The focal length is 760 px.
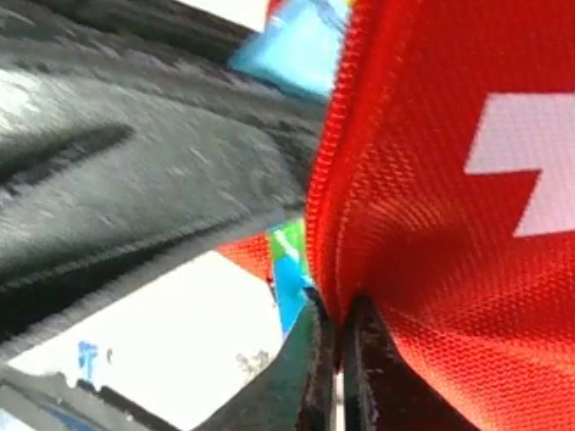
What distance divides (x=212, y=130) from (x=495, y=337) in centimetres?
6.1

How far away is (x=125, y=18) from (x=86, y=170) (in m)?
0.022

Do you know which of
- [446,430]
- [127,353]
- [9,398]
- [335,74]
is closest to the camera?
[446,430]

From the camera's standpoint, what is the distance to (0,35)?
93 millimetres

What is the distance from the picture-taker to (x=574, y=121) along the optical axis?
11.2 centimetres

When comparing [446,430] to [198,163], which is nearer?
[446,430]

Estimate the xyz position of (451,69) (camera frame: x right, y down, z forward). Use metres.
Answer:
(0.023, -0.020, 0.105)

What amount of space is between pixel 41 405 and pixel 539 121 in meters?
0.405

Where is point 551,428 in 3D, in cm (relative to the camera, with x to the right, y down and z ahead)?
(4.8, 3.9, 13.4)

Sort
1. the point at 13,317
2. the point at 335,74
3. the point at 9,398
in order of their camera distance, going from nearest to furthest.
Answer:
the point at 335,74 < the point at 13,317 < the point at 9,398

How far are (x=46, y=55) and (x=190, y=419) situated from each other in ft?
0.899

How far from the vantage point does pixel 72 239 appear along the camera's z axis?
0.387 ft

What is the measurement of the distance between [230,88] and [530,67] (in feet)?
0.142

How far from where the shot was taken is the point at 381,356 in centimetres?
10.7

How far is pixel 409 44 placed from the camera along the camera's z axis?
101 mm

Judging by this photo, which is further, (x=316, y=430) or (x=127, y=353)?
(x=127, y=353)

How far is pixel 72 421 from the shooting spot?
0.444 meters

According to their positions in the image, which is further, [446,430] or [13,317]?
[13,317]

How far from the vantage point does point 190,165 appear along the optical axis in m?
0.108

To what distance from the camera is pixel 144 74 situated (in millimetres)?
98

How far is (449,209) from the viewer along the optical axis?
0.116 m

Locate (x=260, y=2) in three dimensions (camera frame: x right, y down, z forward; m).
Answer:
(-0.005, -0.043, 0.154)

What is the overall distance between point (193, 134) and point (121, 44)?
0.048 feet
